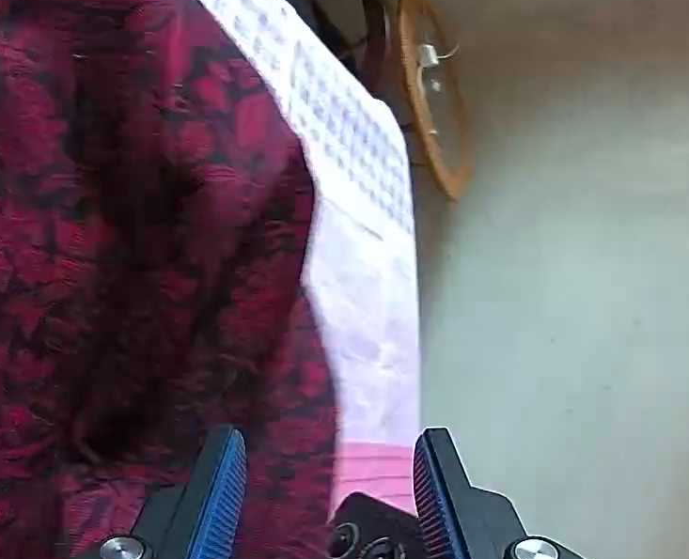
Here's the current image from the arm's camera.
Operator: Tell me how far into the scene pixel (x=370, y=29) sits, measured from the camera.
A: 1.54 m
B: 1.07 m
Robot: B
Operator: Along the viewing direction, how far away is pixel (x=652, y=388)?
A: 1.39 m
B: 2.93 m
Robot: A
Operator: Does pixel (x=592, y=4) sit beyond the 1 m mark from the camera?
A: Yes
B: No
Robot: A
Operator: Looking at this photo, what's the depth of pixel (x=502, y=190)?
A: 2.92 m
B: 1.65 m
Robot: B
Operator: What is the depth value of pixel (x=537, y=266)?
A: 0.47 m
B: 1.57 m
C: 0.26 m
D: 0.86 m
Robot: B
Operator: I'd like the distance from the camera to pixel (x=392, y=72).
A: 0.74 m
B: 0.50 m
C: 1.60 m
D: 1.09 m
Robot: D
